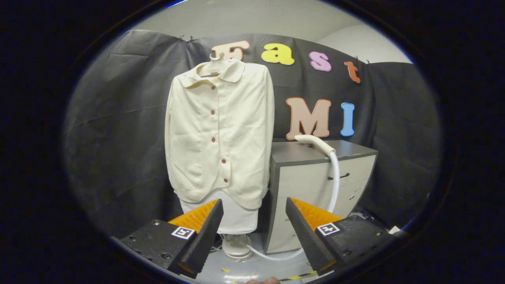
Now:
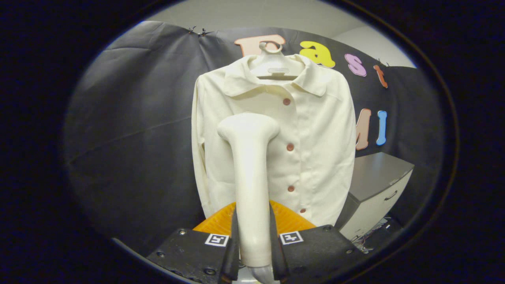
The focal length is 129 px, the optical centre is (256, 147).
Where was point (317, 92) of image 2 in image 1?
[233, 80]
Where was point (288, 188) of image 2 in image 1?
[212, 139]
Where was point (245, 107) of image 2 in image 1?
[192, 92]
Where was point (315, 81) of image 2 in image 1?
[234, 74]
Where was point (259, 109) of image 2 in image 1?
[198, 93]
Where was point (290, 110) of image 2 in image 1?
[214, 92]
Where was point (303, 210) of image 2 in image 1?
[223, 160]
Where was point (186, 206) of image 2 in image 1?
[158, 165]
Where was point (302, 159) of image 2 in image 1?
[220, 119]
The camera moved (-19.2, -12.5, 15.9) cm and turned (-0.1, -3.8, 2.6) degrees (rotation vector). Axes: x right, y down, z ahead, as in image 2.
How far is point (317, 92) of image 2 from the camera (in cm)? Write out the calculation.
In image 1: (233, 80)
Lens distortion: too large to triangulate
Estimated depth ≈ 22.7 cm
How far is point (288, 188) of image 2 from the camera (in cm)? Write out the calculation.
In image 1: (212, 139)
Lens distortion: too large to triangulate
Estimated depth ≈ 26.0 cm
